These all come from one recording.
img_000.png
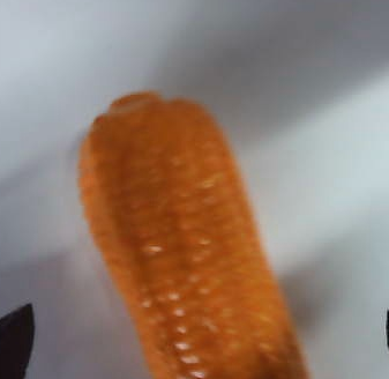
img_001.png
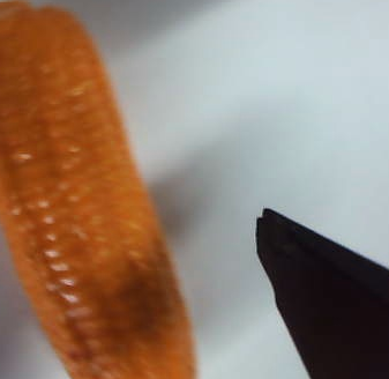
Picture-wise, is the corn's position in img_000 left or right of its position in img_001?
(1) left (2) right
(2)

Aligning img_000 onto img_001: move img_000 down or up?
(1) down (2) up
(2)

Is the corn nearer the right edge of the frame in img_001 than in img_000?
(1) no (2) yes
(1)

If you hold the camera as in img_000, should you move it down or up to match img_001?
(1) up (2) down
(2)

